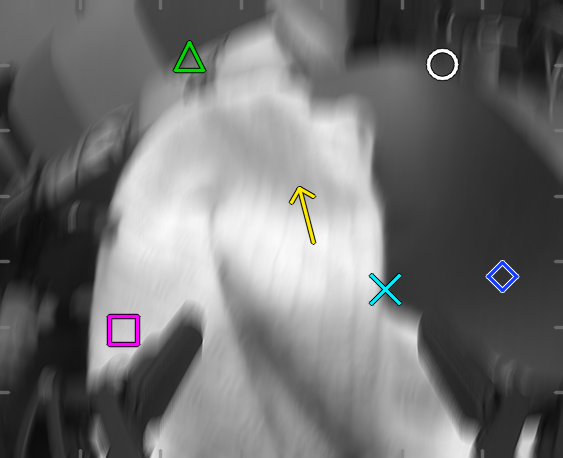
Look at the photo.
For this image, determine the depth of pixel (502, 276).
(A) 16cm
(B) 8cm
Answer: A
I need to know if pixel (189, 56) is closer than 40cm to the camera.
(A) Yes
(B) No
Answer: B
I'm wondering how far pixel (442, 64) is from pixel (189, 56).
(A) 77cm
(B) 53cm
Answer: A
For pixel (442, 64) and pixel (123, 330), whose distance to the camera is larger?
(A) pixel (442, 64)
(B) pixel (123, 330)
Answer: A
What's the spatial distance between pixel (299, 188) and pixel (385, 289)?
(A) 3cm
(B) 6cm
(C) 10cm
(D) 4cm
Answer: C
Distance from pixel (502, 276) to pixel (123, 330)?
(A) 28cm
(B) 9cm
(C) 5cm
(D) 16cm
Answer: A
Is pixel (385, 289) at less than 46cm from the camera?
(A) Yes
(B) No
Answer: A
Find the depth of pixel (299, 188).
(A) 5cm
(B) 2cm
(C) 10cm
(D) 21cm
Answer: D
